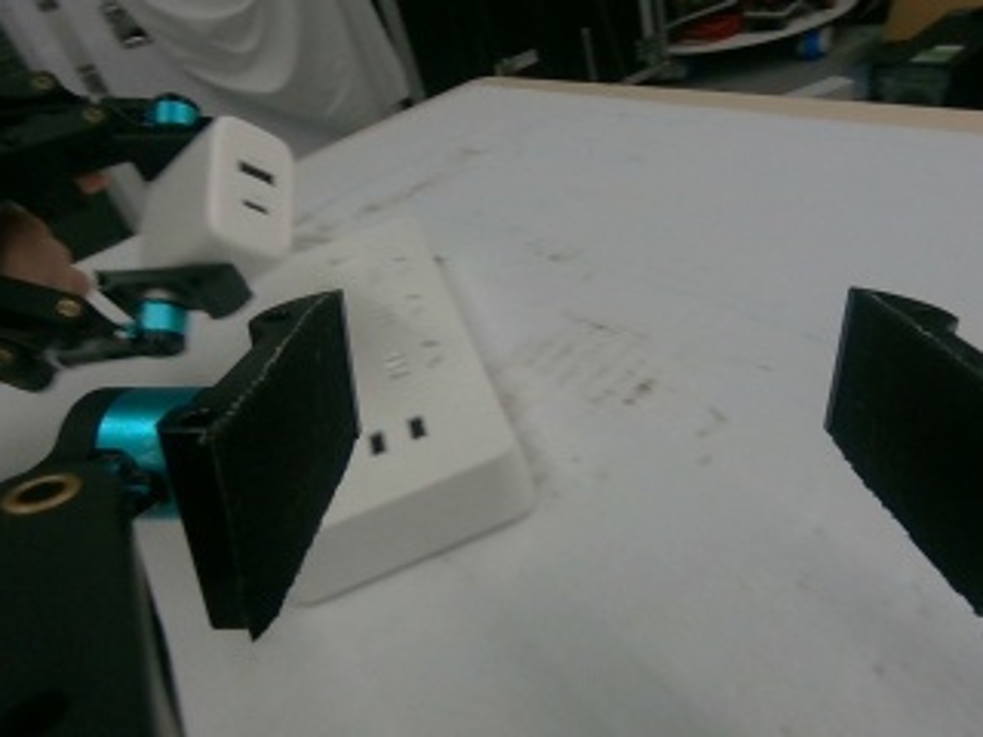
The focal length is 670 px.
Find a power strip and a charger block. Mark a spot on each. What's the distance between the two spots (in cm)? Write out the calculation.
Power strip: pixel (428, 446), depth ≈ 21.5 cm
Charger block: pixel (219, 191), depth ≈ 20.1 cm
Gap across the image ≈ 10.0 cm
Depth gap = 21.5 - 20.1 = 1.4 cm
Straight-line distance = √(gap across the image² + depth gap²) = √(10.0² + 1.4²) = 10.1 cm
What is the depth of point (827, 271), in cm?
29.2
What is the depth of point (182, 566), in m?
0.24
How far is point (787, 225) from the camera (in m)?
0.33
